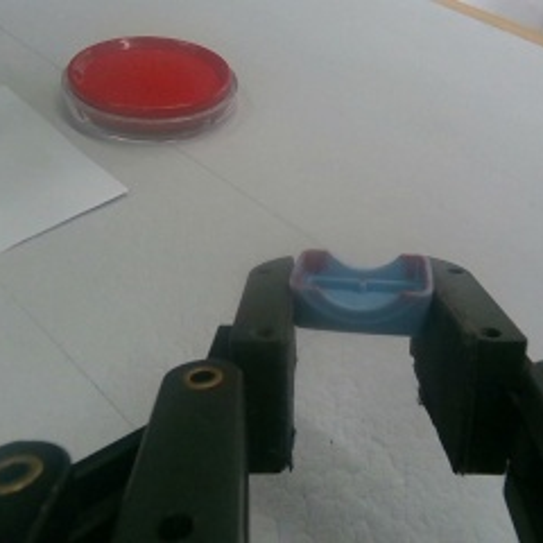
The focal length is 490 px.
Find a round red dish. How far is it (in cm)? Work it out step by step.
Position in the image: (150, 84)
Edges: (64, 87), (234, 87)
Apparent span = 234 − 64 = 170 px
Real span ≈ 7.5 cm
Distance = focal length × real span ÷ apparent span = 490 × 7.5 ÷ 170 = 21.6 cm
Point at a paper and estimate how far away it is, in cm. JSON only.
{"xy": [16, 182], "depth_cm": 18.9}
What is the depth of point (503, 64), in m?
0.333
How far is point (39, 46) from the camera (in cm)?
26.6
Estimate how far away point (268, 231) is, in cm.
18.9
